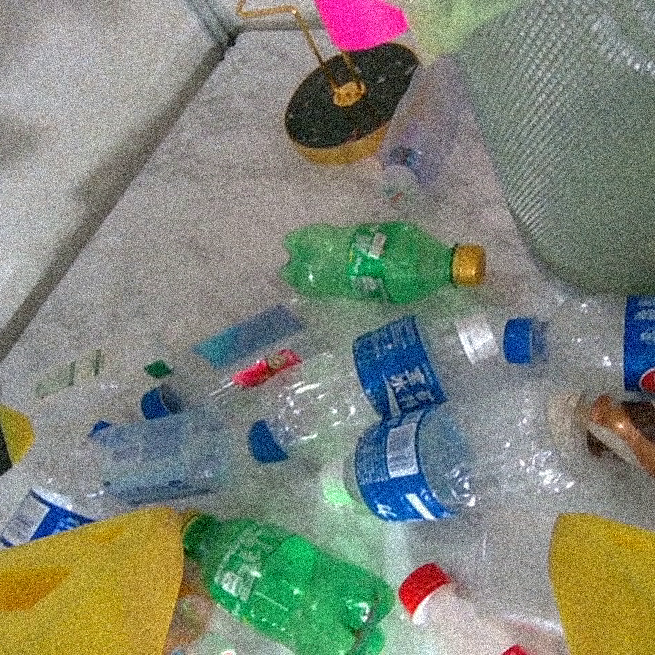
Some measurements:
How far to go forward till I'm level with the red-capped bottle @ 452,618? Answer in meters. 0.147
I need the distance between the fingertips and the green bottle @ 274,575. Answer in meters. 0.245
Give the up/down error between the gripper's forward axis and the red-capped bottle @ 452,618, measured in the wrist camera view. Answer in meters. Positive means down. +0.213
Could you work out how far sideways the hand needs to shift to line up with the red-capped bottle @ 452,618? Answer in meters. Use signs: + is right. +0.051
